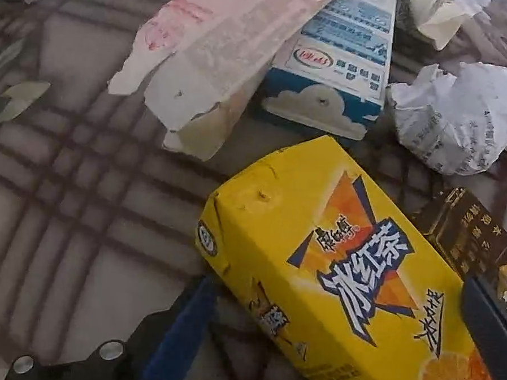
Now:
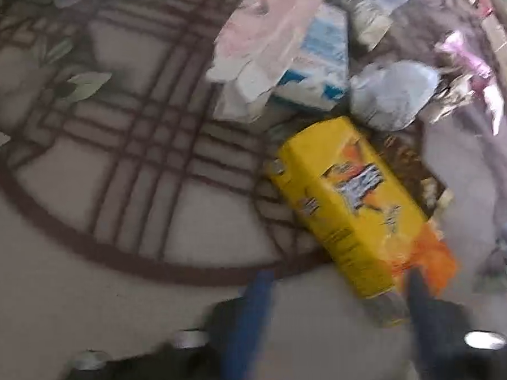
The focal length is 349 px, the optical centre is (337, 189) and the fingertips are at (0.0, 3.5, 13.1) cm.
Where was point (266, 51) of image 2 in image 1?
[211, 38]
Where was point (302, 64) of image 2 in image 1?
[307, 61]
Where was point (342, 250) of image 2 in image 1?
out of view
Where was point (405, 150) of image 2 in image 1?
[479, 214]
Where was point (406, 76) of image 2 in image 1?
[487, 87]
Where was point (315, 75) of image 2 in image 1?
[328, 80]
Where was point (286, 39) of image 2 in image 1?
[266, 20]
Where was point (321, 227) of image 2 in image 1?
[300, 356]
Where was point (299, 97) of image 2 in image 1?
[307, 116]
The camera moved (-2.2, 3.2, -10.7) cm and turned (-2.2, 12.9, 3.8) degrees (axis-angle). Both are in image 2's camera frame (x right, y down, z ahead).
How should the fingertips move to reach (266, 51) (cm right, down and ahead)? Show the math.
Match in image 1: (211, 38)
Lens distortion: noticeable, but triangulation still works here
Corrected for the turn = (211, 38) rotated by (2.2, -12.9, -3.8) degrees = (97, 15)
Parallax in x = 97 - 266 = -169 px
Pixels from centre = 97 - 337 = -240 px
Depth = (focal length · move right - pixels from centre · move ahead) / parallax = (349 · (-2.2) - (-240) · (-10.7)) / (-169) = (-767.8 - 2568) / (-169) = -3335.8 / (-169) = 19.7 cm
Right of the camera ≈ -4.4 cm
Down from the camera ≈ -8.4 cm
Offset = (right, down, depth) - fingertips = (-4.4, -8.4, 19.7) - (0.0, 3.5, 13.1) = (-4.4, -11.9, 6.6) cm
Between the fingers? no
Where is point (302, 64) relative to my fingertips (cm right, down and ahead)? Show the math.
Match in image 1: (307, 61)
Lens distortion: small
Corrected for the turn = (307, 61) rotated by (2.2, -12.9, -3.8) degrees = (214, 44)
Parallax in x = 214 - 302 = -88 px
Pixels from centre = 214 - 337 = -123 px
Depth = (focal length · move right - pixels from centre · move ahead) / parallax = (349 · (-2.2) - (-123) · (-10.7)) / (-88) = (-767.8 - 1316.1) / (-88) = -2083.9 / (-88) = 23.7 cm
Right of the camera ≈ -2.5 cm
Down from the camera ≈ -9.0 cm
Offset = (right, down, depth) - fingertips = (-2.5, -9.0, 23.7) - (0.0, 3.5, 13.1) = (-2.5, -12.5, 10.6) cm
Between the fingers? no
